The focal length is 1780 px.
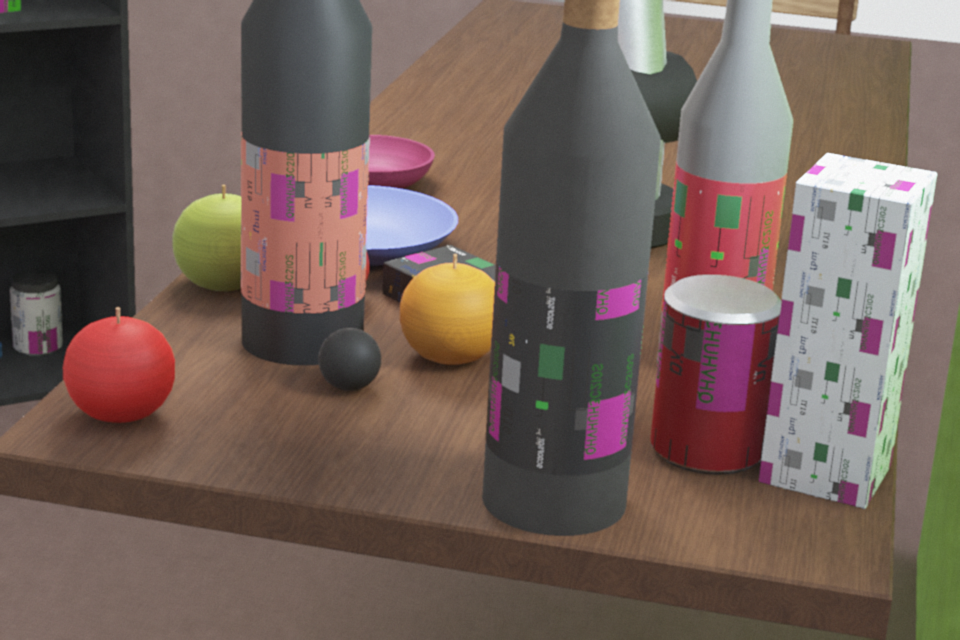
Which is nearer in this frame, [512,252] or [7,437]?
[512,252]

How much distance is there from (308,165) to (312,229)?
4.6 centimetres

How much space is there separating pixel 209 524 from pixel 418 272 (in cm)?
33.1

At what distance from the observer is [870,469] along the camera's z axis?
1.08 meters

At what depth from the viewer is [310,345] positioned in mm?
1244

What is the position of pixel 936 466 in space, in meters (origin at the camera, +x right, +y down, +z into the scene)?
(0.612, 0.197, 2.392)

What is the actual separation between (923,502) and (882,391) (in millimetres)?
1693

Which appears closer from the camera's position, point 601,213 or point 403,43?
point 601,213

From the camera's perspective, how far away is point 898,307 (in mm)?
1051

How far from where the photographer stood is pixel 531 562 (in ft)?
3.43

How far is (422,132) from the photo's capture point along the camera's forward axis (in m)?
1.78

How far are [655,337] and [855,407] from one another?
273 millimetres

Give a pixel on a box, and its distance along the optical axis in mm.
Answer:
(845,327), 1061 mm

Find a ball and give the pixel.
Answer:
(349, 359)

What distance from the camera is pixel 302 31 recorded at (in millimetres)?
1159

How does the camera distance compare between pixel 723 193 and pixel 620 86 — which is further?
pixel 723 193

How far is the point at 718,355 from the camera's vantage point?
1.09 metres

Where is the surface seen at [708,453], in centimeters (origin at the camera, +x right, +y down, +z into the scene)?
(14.3, 8.4, 111.8)

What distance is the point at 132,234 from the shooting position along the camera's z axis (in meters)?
2.83
